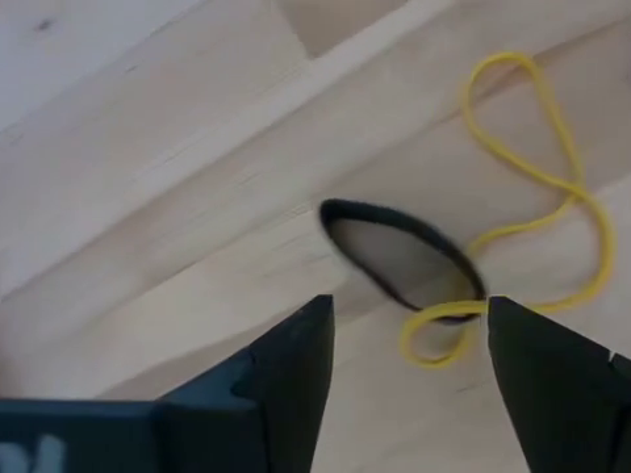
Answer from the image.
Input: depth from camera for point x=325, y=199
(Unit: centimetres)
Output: 15.5
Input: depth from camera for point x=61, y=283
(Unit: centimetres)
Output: 17.9
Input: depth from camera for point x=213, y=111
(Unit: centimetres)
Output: 16.8
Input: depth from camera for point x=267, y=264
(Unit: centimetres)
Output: 15.8
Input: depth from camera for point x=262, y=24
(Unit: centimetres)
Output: 16.6
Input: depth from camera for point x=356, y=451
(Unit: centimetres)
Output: 14.5
